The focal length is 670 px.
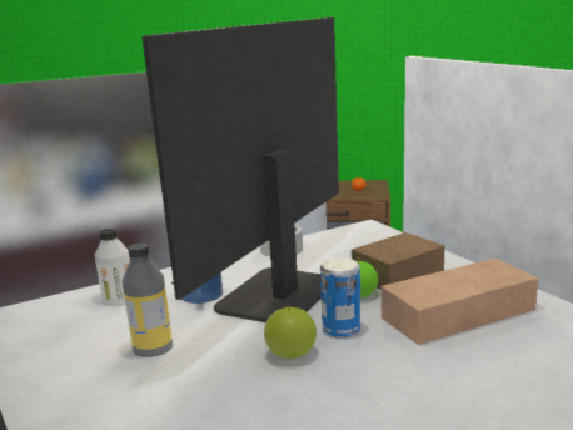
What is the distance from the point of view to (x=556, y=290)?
1351mm

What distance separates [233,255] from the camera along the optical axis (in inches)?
43.93

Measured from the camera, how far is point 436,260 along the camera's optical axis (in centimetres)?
131.7

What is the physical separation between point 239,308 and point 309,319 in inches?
8.57

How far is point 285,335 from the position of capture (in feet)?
3.321

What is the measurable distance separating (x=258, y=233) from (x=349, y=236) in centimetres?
44.7

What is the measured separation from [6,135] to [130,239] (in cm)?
35.8

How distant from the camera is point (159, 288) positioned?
1063mm

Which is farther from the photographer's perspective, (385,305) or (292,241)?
(292,241)

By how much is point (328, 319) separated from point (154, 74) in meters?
0.473

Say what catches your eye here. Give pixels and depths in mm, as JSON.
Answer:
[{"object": "box", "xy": [457, 300], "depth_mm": 1077}, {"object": "bottle", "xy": [111, 268], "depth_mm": 1255}, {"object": "can", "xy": [340, 298], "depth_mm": 1079}]

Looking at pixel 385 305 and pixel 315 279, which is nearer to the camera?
pixel 385 305

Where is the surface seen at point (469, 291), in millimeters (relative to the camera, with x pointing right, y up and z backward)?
(309, -130, -1104)

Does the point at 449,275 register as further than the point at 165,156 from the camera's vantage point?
Yes

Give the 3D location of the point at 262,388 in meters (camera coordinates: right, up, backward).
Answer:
(-0.036, -0.255, -0.975)

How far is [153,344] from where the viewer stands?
1077mm

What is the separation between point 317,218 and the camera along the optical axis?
190.5 cm

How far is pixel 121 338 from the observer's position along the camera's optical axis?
45.45 inches
